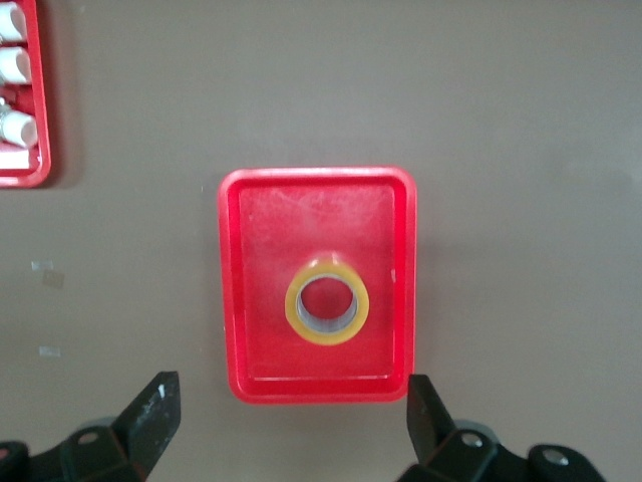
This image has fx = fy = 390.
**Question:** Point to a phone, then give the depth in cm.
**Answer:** no phone in this image

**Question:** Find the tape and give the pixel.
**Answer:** (327, 299)

